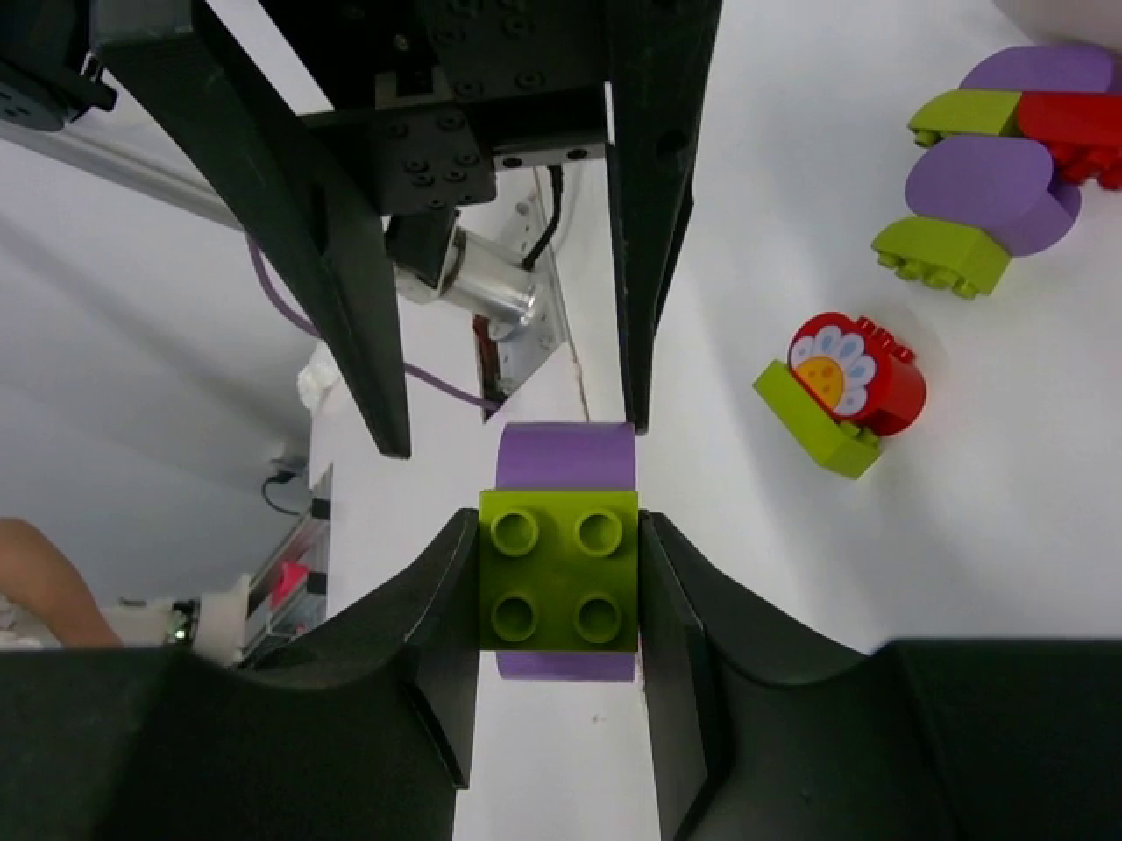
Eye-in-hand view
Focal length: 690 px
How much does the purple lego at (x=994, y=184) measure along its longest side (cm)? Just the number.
6.7

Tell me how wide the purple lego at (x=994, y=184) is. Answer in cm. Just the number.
3.8

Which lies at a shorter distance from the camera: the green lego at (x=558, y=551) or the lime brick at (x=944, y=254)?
green lego

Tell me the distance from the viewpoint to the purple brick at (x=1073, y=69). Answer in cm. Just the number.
26.9

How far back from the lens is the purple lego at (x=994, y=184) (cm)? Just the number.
28.3

